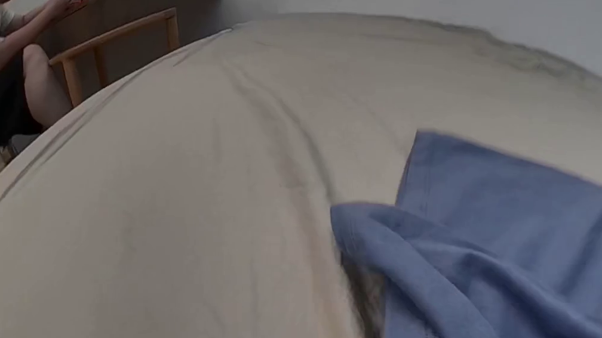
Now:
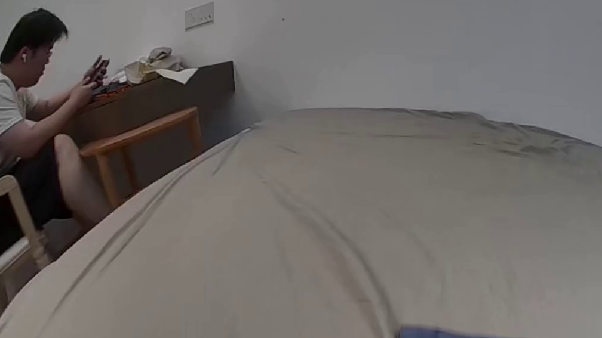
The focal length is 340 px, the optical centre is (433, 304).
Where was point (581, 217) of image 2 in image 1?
[591, 137]
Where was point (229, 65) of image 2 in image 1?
out of view
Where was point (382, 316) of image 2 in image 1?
[315, 205]
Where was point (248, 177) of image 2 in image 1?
[210, 68]
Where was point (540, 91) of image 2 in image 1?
[557, 16]
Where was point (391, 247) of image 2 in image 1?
[349, 131]
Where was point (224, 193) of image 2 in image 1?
[179, 83]
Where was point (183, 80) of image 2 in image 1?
out of view
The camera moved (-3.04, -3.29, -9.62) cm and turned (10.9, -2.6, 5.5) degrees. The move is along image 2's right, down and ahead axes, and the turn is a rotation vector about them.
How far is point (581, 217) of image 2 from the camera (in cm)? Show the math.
Same point in image 1: (591, 137)
Lens distortion: too large to triangulate
Depth ≈ 58.7 cm
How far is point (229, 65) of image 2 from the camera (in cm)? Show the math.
Same point in image 1: out of view, so can't triangulate
Depth ≈ 102.0 cm
